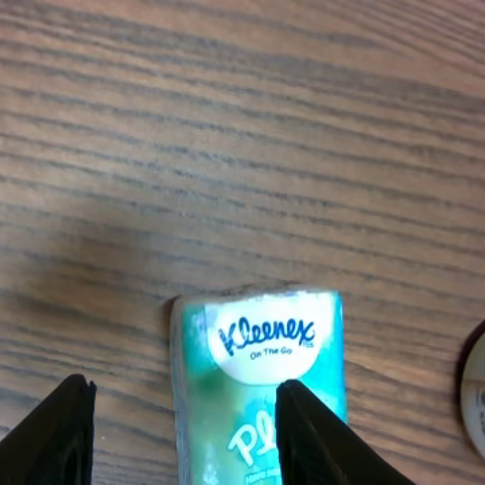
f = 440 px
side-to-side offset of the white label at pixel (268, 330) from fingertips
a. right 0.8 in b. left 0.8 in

a

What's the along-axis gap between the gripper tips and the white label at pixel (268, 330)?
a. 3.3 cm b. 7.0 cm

a

